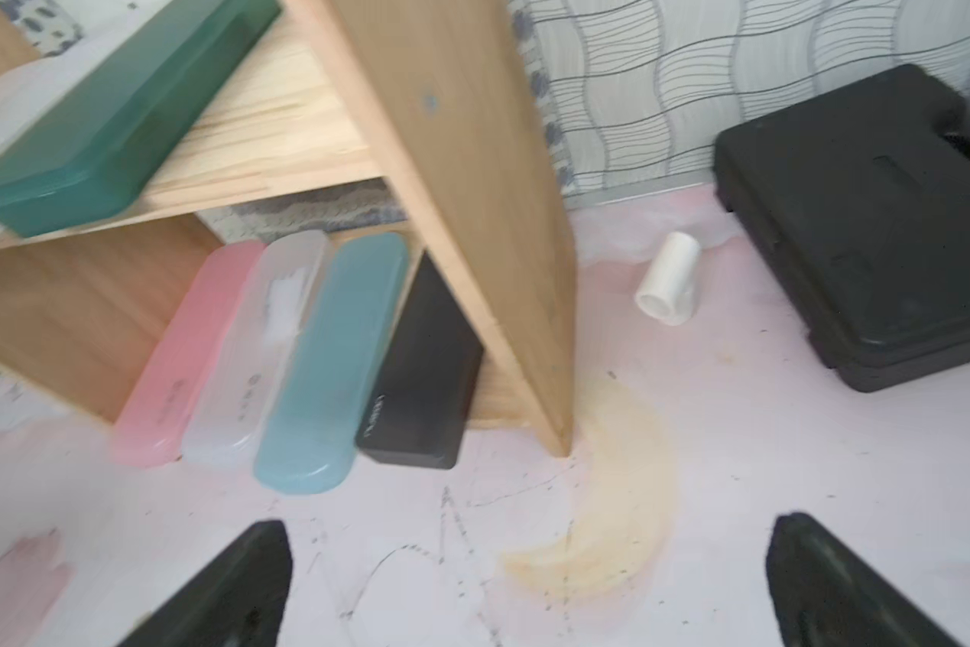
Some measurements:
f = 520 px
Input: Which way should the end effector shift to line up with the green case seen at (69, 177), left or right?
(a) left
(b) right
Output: a
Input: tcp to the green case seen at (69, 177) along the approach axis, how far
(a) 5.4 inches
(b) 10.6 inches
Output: a
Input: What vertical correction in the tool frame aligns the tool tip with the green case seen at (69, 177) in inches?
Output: up by 0.8 inches
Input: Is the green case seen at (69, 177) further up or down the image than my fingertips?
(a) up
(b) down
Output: a
